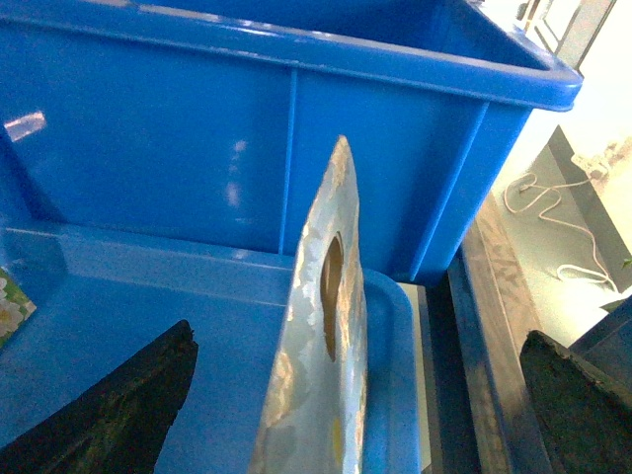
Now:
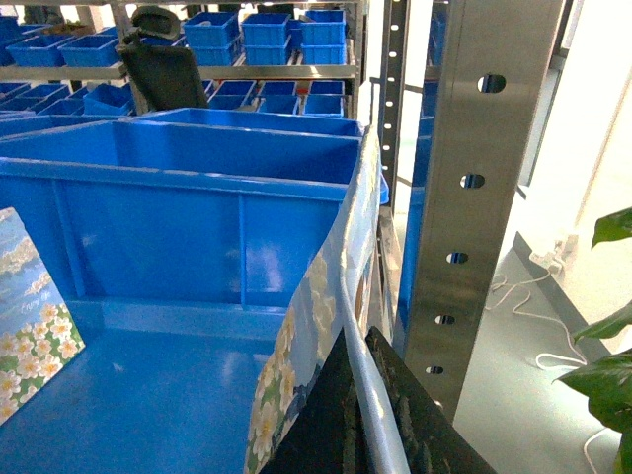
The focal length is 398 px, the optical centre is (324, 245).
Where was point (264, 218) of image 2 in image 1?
[336, 117]
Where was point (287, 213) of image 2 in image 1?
[382, 111]
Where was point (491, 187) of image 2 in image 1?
out of view
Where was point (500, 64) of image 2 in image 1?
out of view
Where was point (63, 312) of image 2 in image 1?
out of view
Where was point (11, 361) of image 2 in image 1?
out of view
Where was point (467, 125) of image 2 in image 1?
out of view
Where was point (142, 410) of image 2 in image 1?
hidden
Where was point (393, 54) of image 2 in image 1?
out of view
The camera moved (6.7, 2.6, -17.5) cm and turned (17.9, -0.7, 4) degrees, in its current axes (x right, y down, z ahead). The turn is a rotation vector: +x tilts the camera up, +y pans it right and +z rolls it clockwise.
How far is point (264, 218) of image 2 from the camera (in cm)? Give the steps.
Match in image 1: (336, 117)
Lens distortion: small
Corrected for the turn = (336, 117) rotated by (-17.9, 0.7, -4) degrees = (336, 245)
Shift in x = 336 − 264 = 72 px
Pixels from centre = 336 − 324 = 12 px
Depth = (focal length × move right − pixels from centre × move ahead) / shift = (398 × 6.7 − 12 × (-17.5)) / 72 = (2666.6 − (-210)) / 72 = 2876.6 / 72 = 40.0 cm
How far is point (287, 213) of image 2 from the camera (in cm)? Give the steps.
Match in image 1: (382, 111)
Lens distortion: small
Corrected for the turn = (382, 111) rotated by (-17.9, 0.7, -4) degrees = (379, 236)
Shift in x = 379 − 287 = 92 px
Pixels from centre = 379 − 324 = 55 px
Depth = (focal length × move right − pixels from centre × move ahead) / shift = (398 × 6.7 − 55 × (-17.5)) / 92 = (2666.6 − (-962.5)) / 92 = 3629.1 / 92 = 39.4 cm
